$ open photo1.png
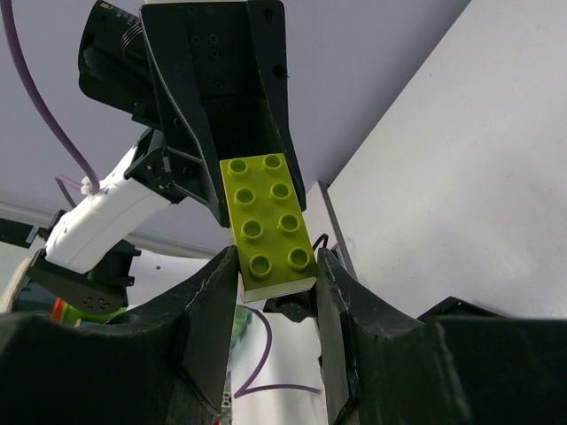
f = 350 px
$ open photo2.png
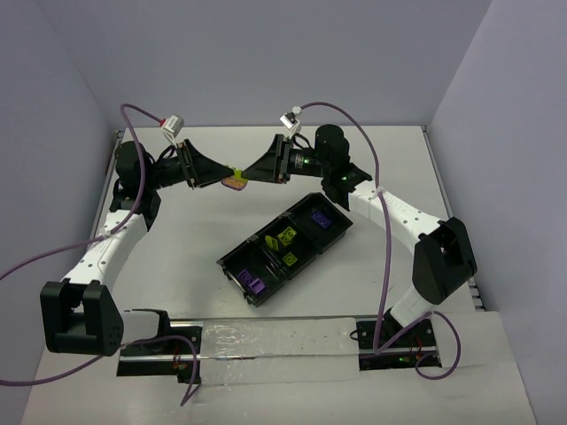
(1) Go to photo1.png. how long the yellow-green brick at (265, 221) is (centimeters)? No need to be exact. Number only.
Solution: 7
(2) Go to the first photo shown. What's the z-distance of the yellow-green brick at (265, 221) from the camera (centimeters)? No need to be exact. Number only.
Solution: 15
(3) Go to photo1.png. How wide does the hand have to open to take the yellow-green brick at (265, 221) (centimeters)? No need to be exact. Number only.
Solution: 3
